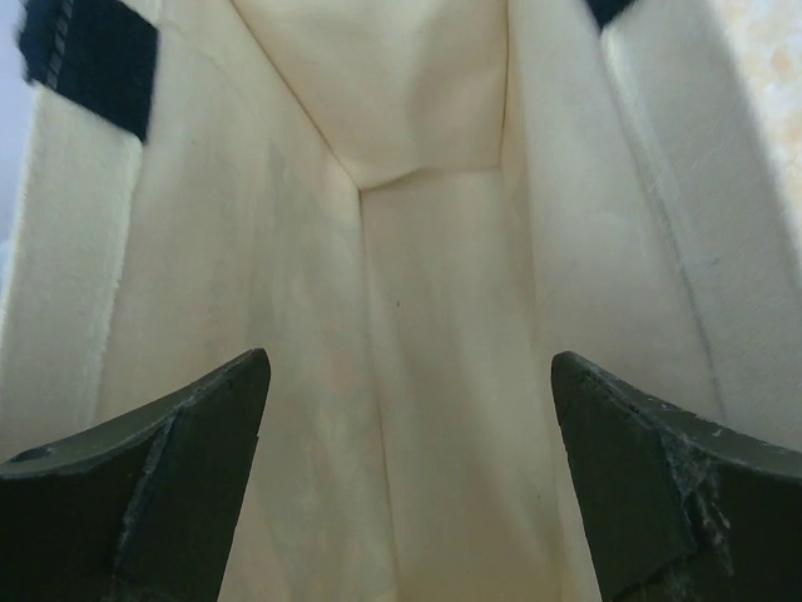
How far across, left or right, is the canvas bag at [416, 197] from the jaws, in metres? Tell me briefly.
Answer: It comes to 0.004 m right.
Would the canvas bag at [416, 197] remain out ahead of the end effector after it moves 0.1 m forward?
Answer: Yep.
